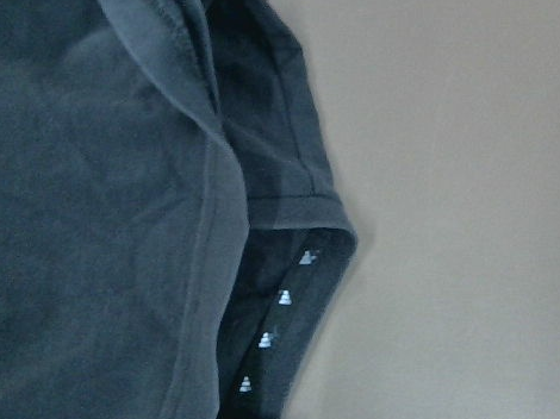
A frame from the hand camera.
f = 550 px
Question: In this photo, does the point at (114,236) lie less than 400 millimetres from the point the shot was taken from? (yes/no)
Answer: yes

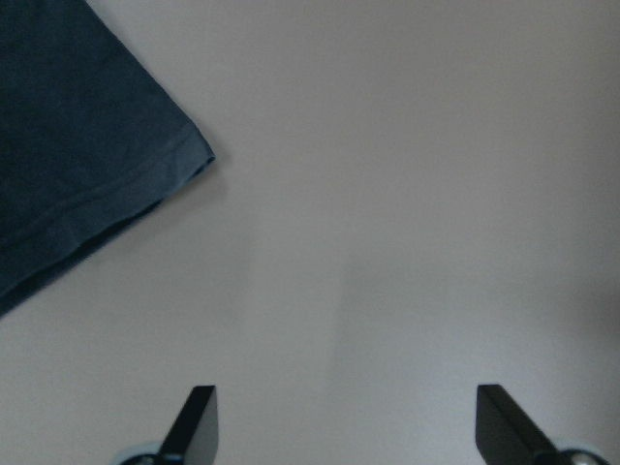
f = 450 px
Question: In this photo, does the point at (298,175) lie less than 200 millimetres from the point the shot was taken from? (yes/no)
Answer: no

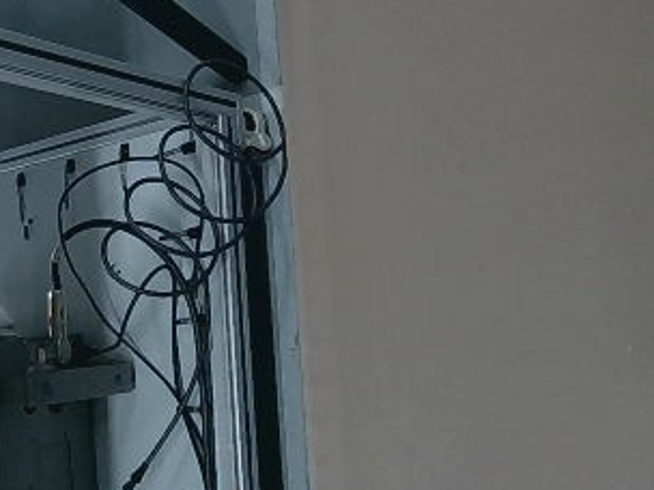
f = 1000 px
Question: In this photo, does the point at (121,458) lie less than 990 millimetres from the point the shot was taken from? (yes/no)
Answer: no

